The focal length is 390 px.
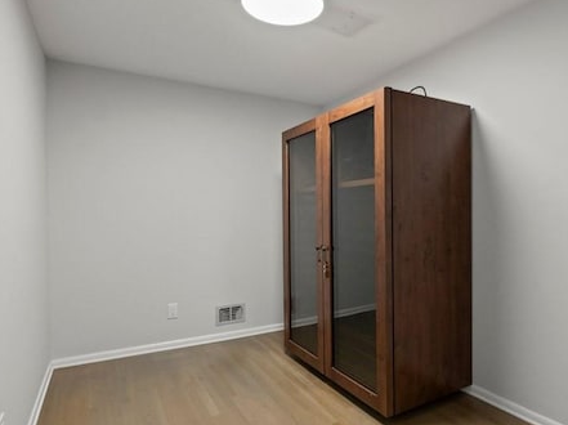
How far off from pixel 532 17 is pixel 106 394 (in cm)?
352

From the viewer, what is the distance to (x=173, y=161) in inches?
143

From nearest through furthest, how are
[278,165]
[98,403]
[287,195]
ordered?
[98,403] → [287,195] → [278,165]

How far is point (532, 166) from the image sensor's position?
82.0 inches

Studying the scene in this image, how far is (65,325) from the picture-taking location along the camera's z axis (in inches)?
129

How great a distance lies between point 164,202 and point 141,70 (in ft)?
3.64

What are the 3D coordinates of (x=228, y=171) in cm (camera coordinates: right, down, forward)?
(-51, -39, 384)

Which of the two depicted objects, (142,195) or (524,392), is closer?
(524,392)

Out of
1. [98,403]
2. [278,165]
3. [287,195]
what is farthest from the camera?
[278,165]

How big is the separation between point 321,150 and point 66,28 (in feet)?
5.92

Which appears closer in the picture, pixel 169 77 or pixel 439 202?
pixel 439 202

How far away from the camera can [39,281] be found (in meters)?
2.78

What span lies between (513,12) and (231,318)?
3.31m

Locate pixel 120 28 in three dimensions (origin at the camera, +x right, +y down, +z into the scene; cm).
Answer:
(-103, -118, 270)

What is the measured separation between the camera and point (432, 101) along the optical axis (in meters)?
2.27

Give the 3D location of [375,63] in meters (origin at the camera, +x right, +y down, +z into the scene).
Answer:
(0.75, -1.20, 3.11)

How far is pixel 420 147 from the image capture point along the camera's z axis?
2211 millimetres

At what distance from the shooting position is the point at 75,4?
7.95 feet

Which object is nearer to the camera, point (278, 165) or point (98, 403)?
point (98, 403)

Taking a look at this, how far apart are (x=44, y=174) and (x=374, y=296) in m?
2.57

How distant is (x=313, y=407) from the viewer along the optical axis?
237 cm

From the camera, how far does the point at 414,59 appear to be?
9.71ft

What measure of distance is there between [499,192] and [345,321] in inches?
50.0
